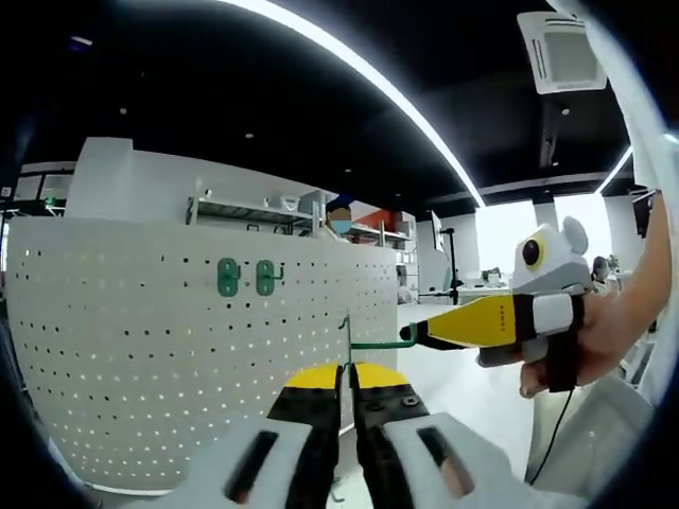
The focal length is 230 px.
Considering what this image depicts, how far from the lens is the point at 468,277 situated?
3.503m

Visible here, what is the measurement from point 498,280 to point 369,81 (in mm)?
3521

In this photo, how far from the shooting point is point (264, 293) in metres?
0.270

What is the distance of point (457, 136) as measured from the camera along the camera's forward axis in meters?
2.545

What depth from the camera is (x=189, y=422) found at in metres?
0.166

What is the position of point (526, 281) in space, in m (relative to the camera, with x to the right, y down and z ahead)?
(0.165, 0.020, 0.150)

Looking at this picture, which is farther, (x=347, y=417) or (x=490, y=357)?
(x=347, y=417)

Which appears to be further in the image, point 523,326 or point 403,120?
point 403,120

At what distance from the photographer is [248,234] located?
0.847 ft

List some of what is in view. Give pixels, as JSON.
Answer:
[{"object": "green hook assembly", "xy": [371, 346]}, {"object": "white pegboard", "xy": [158, 350]}]

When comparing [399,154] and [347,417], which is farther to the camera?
[399,154]

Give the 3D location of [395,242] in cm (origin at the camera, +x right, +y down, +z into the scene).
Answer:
(105.0, -32.7, 439.4)

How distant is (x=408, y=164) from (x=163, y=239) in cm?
367.9

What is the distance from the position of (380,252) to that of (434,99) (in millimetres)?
2514

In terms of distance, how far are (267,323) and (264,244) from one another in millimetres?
102

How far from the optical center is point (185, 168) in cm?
207.4

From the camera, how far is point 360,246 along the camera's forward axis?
0.413 metres

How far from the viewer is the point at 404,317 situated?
1.512m
